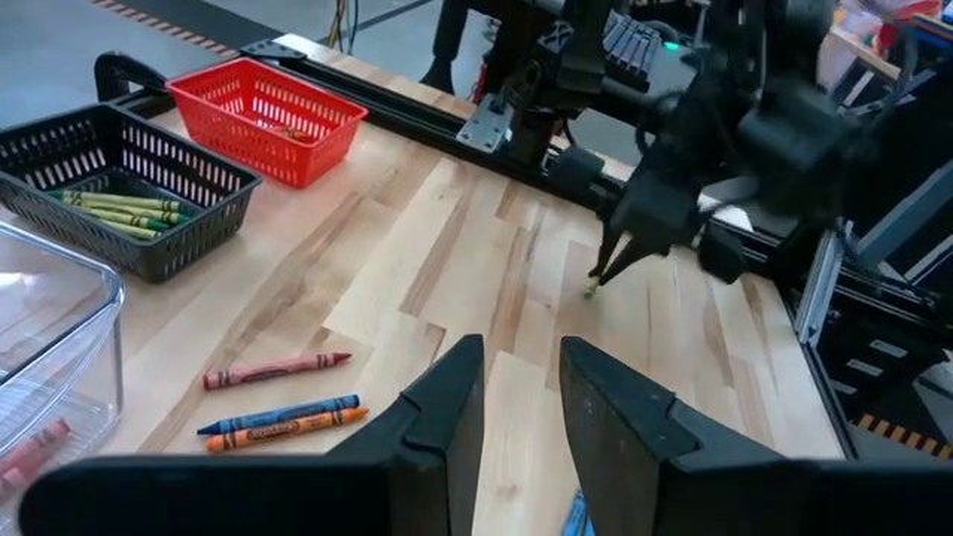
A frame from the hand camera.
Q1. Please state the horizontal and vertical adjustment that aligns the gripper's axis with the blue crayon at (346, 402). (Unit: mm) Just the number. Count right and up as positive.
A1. (-98, -130)

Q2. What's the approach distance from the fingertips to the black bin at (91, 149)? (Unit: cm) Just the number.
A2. 30.2

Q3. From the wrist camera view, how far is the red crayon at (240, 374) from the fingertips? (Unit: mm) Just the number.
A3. 258

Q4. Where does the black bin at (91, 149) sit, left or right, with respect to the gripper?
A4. left

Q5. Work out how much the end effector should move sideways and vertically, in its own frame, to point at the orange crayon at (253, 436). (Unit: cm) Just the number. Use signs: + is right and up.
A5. (-14.3, -13.0)

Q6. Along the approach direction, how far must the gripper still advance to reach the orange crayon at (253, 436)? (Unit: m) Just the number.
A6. 0.132

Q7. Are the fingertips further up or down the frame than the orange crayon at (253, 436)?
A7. up

